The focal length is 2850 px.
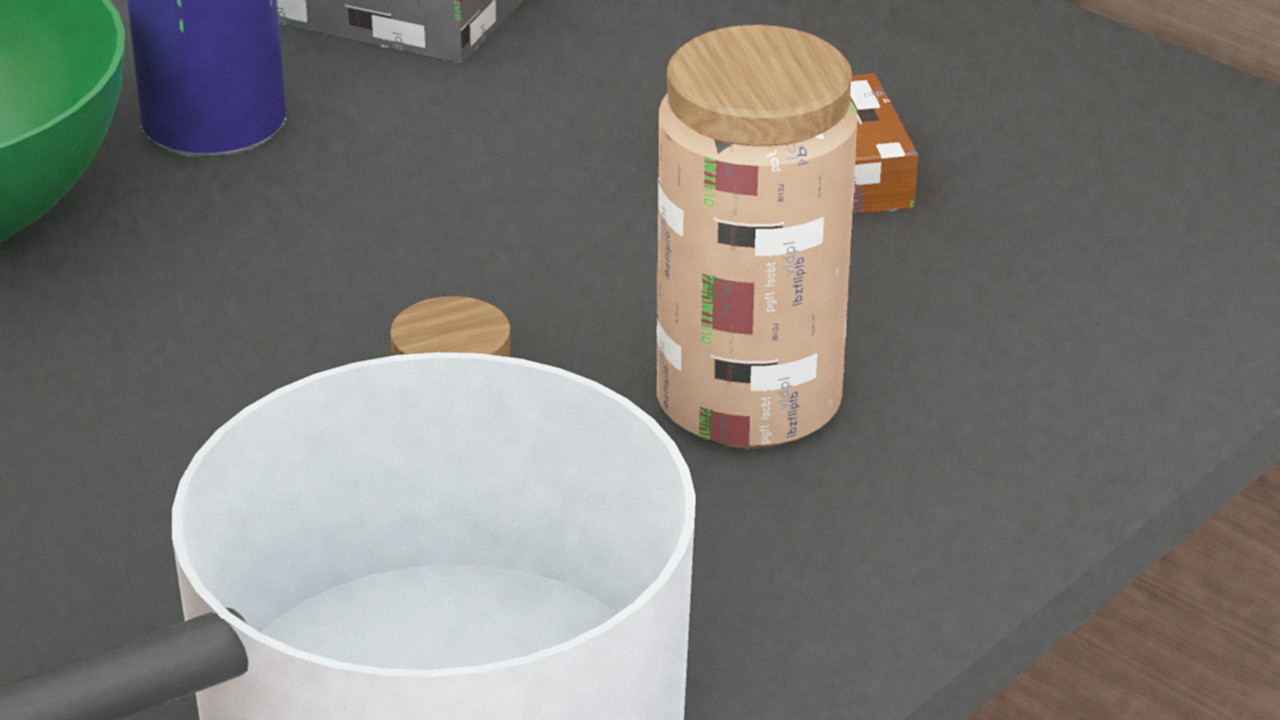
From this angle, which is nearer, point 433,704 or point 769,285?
point 433,704

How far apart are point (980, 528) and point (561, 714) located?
0.804 feet

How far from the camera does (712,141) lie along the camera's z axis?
1035 mm

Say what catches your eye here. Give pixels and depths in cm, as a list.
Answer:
- jar [754, 234]: 104.7 cm

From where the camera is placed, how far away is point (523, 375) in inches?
39.16

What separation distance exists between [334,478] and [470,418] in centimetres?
5.3

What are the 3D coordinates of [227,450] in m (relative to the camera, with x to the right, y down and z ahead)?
(-0.139, 0.031, 0.964)

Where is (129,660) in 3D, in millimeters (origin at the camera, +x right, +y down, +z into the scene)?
(-153, 90, 856)

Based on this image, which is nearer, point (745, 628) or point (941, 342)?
point (745, 628)

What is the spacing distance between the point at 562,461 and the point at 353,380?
79 mm

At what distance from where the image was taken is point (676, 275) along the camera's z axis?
1076 mm

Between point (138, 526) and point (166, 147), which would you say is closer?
point (138, 526)

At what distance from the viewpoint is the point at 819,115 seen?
103.0 centimetres

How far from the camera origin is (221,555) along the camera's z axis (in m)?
0.98

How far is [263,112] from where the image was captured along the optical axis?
4.211 ft

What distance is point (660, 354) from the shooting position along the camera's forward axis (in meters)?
1.11

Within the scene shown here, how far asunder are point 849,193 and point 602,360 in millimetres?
147

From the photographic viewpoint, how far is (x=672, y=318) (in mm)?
1090
